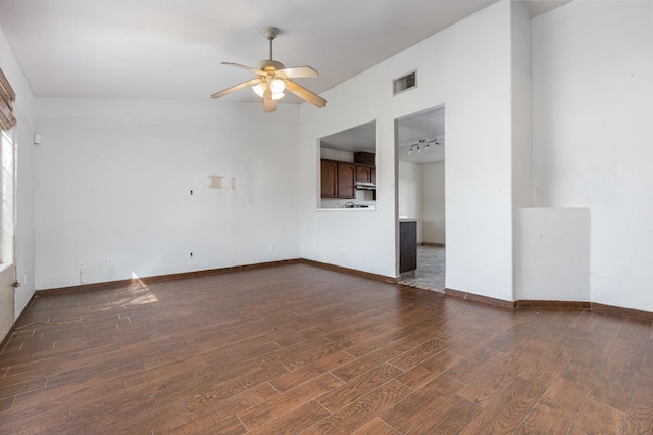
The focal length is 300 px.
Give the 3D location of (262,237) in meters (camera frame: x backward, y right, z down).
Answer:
(-5.59, -1.18, 0.37)

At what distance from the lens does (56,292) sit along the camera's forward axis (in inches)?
155

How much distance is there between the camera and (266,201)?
5.63 meters

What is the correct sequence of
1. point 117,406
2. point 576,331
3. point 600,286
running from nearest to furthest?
point 117,406 < point 576,331 < point 600,286

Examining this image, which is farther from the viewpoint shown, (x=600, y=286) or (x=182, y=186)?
(x=182, y=186)

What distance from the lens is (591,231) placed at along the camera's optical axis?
120 inches

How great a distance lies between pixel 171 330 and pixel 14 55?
10.2 ft

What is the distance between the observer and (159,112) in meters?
4.59

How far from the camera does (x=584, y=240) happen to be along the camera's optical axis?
10.0 feet

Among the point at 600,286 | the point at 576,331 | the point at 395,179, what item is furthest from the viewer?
the point at 395,179

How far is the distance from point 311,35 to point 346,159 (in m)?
4.76

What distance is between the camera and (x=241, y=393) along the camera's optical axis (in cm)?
171

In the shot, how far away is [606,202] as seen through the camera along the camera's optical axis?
2953 mm

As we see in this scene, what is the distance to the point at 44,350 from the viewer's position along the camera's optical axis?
90.2 inches

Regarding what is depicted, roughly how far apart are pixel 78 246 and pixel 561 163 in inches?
237

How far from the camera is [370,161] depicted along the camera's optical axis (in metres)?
8.14

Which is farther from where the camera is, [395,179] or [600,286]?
[395,179]

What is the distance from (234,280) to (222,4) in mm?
3433

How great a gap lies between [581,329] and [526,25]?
123 inches

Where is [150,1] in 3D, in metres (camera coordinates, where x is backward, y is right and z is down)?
(-2.53, -1.47, -1.81)

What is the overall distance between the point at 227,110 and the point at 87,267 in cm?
312

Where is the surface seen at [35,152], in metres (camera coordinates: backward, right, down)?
(-3.82, -3.68, -0.82)
